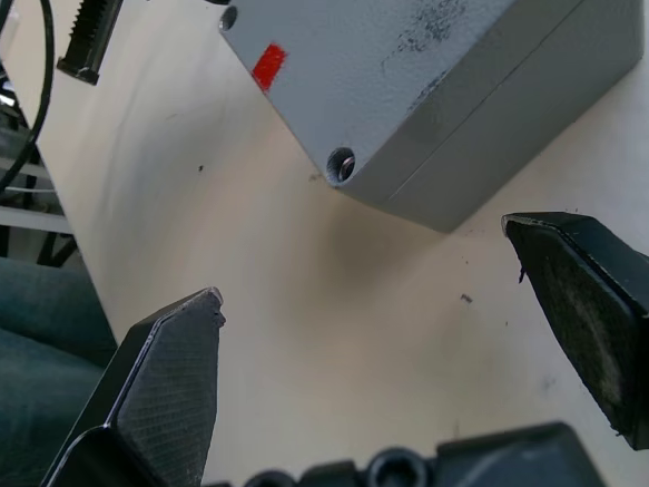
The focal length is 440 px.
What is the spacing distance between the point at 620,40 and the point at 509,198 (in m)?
0.05

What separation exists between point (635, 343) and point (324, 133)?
0.252ft

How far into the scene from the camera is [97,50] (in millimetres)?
173

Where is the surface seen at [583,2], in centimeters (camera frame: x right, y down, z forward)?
(5.5, -5.1, 9.1)

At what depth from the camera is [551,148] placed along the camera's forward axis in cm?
13.3

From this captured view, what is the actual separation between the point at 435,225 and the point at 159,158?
0.21 metres

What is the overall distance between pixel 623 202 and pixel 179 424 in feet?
0.41

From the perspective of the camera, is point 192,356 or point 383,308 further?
point 383,308

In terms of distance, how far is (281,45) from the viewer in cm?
12.5

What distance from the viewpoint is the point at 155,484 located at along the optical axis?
0.07 m

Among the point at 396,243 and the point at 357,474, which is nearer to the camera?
the point at 357,474

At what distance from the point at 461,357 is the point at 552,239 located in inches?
2.67

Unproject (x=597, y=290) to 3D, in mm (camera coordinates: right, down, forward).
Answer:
(43, 7, 68)

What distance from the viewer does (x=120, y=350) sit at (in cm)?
7.7

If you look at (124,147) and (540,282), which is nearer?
(540,282)

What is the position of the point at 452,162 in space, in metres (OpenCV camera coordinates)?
(0.034, -0.022, 0.116)

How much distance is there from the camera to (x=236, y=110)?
246 millimetres

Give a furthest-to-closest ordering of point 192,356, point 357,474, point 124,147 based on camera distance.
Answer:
point 124,147 > point 192,356 > point 357,474

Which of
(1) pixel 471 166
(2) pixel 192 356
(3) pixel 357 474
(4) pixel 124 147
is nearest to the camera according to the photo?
(3) pixel 357 474

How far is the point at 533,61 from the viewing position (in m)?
0.10

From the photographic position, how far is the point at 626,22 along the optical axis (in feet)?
0.34

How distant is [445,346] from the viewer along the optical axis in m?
0.14

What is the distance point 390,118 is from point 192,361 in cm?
6.7
